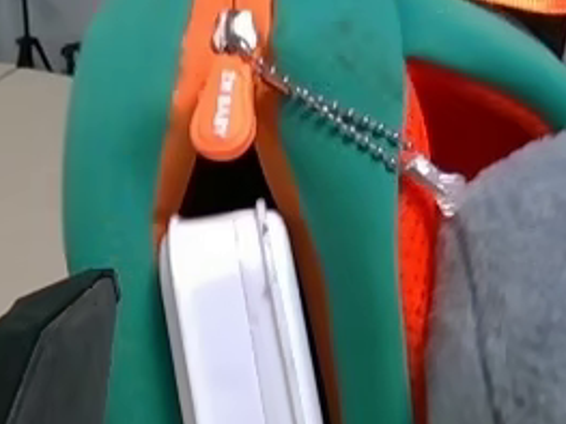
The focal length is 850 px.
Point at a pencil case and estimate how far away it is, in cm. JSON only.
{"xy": [252, 397], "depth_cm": 18.5}
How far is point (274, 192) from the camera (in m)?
0.196
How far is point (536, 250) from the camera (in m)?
0.166
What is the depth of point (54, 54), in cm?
260.5
